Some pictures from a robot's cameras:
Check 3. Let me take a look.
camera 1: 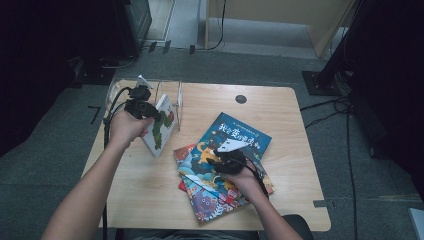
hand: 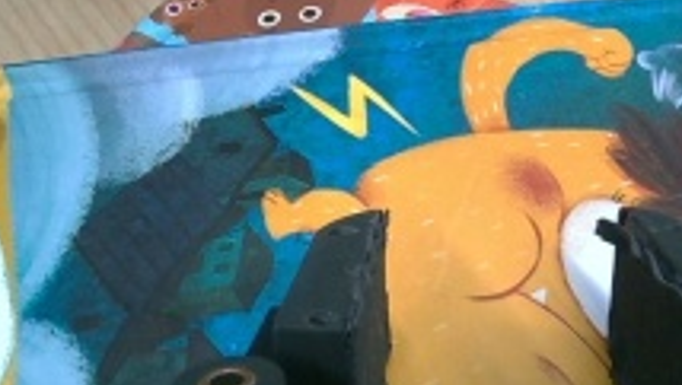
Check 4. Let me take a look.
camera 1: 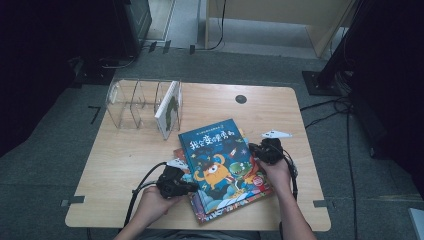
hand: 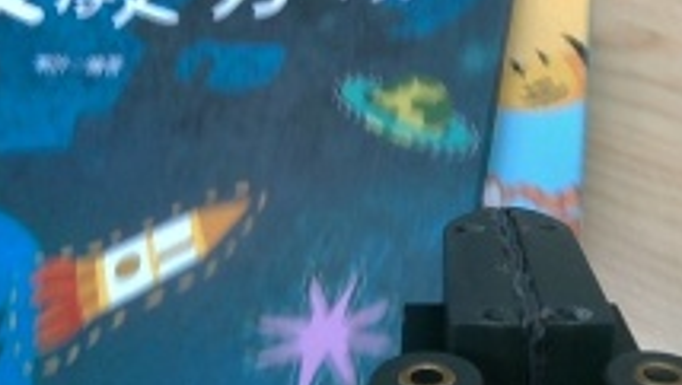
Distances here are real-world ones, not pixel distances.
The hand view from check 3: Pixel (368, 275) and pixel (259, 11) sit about 10.9 cm from each other.
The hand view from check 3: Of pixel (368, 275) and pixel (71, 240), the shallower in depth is pixel (368, 275).
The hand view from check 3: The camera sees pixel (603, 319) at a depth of 10.5 cm.
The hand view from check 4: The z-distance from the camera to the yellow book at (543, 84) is 14.0 cm.
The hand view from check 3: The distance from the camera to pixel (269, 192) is 13.2 cm.
